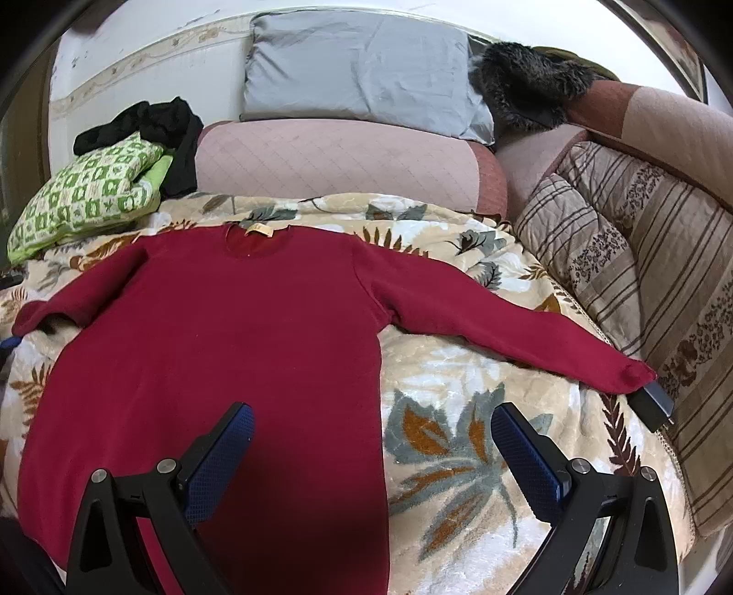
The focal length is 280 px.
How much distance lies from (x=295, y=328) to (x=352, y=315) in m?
0.058

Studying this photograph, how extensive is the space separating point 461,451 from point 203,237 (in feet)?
1.449

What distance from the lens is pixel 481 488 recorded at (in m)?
0.169

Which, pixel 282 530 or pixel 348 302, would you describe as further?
pixel 348 302

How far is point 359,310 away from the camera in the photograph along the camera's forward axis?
28.4 centimetres

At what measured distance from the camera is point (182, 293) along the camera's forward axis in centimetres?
27.8

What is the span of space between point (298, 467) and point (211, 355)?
0.422 feet

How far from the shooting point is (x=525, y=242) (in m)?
0.507

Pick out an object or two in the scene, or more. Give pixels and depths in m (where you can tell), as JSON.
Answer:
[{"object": "striped brown cushion", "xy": [642, 284]}, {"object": "sweater", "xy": [220, 348], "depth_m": 0.231}, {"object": "blanket", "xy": [458, 440], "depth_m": 0.203}]

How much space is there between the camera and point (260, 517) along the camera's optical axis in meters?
0.136

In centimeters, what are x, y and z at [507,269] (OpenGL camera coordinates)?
(22.9, 9.0, -42.2)

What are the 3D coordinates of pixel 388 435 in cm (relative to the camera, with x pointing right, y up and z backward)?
(1.5, -8.3, -20.3)

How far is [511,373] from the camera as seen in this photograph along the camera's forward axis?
256mm

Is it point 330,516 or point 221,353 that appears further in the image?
point 221,353

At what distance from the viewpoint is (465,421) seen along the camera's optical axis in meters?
0.216

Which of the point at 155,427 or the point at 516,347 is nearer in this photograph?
the point at 155,427

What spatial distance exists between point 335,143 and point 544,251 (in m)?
0.468

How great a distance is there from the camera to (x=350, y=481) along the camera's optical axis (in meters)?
0.164
